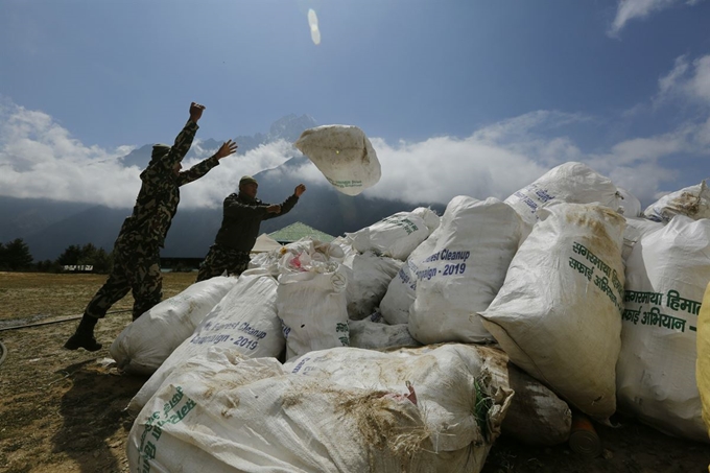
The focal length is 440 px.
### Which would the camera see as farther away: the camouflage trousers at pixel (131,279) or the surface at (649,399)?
camouflage trousers at pixel (131,279)

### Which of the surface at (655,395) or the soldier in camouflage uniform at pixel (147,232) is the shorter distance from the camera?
surface at (655,395)

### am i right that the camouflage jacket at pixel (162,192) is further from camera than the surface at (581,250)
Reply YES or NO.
YES

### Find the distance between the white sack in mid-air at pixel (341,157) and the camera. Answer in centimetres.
334

